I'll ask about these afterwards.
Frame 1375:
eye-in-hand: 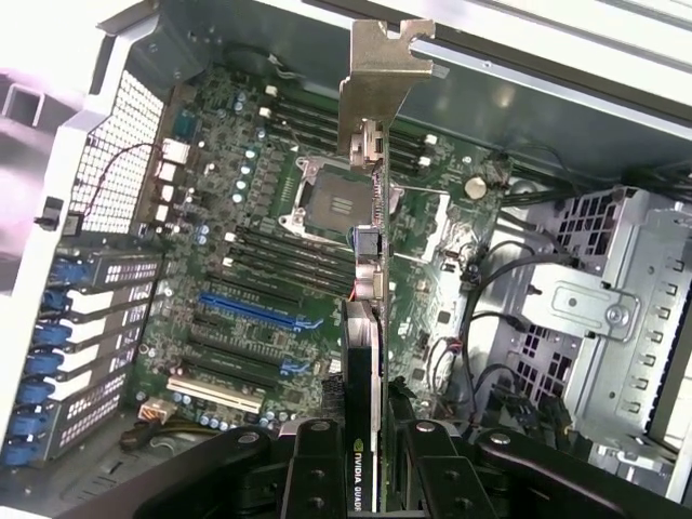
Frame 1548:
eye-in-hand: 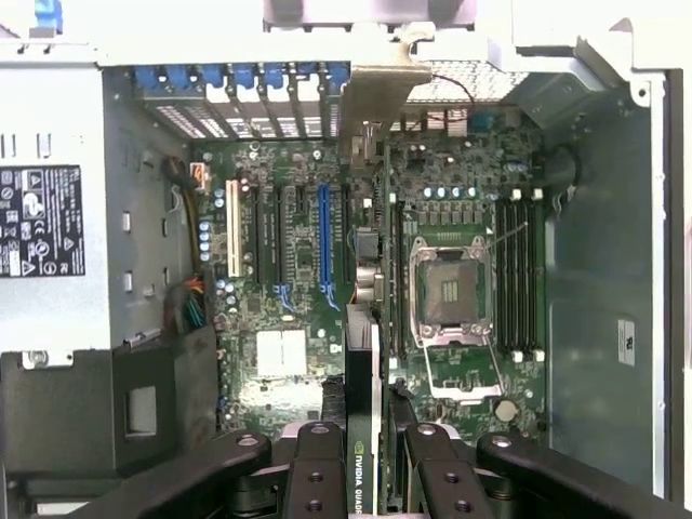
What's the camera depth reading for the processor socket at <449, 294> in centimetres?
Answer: 39.5 cm.
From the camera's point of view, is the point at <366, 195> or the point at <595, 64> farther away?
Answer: The point at <366, 195>.
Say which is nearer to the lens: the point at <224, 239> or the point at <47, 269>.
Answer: The point at <47, 269>.
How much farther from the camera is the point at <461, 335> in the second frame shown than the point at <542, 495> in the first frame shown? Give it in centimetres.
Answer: 30.1 cm.
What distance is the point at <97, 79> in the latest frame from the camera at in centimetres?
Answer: 24.3 cm.
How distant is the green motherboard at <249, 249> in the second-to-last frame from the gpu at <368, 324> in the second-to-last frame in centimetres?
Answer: 27.0 cm.
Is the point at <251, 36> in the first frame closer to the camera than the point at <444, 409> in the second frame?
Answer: Yep.
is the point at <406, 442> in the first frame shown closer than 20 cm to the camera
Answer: Yep.
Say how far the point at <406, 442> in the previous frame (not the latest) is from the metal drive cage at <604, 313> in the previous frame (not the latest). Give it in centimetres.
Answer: 28.0 cm.
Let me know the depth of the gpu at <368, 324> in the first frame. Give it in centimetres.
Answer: 13.5 cm.
